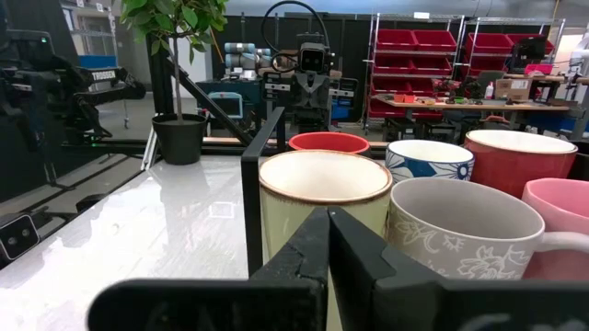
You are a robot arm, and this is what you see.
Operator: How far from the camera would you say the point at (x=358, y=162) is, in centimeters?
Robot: About 23.0cm.
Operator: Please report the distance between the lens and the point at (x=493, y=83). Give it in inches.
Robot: About 133.2in.
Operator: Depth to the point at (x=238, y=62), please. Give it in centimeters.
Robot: About 273.8cm.
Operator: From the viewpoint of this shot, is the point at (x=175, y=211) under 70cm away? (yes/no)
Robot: Yes.
